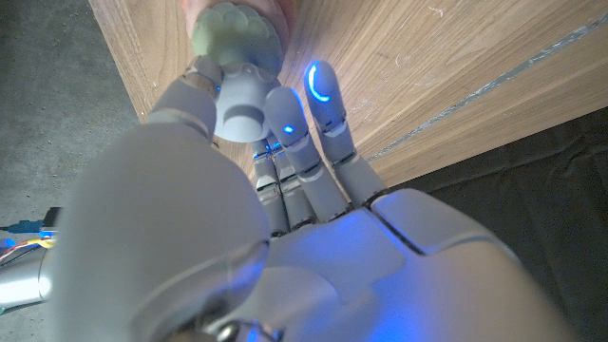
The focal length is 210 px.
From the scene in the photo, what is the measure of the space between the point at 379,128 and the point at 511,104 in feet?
0.67

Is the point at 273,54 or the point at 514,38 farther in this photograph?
the point at 514,38

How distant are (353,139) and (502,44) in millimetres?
233

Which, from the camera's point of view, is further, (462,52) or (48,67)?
(48,67)

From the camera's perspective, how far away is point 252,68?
12.2cm

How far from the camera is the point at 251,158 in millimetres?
486

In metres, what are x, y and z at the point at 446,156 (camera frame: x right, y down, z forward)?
(0.367, -0.045, 0.527)

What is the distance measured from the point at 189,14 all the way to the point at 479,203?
0.65m

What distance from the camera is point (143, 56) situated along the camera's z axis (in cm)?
23.3

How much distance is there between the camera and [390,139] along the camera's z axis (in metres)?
0.44

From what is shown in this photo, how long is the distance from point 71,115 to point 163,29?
0.93 meters

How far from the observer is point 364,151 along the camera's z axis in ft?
1.59

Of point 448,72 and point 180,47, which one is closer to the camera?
point 180,47

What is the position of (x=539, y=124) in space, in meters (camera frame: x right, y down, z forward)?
(0.462, -0.091, 0.410)

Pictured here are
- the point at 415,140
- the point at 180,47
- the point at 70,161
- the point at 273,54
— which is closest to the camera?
the point at 273,54

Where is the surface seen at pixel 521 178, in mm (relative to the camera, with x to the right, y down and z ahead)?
(470, 4, 450)

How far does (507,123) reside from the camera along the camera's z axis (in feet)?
1.31

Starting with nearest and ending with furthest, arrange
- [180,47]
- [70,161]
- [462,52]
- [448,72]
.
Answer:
1. [180,47]
2. [462,52]
3. [448,72]
4. [70,161]

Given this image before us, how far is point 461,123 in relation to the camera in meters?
0.39

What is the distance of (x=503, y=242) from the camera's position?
1.514 ft

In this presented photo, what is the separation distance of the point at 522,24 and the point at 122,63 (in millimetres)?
432

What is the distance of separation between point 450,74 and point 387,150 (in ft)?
0.72

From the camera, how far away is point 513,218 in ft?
1.49
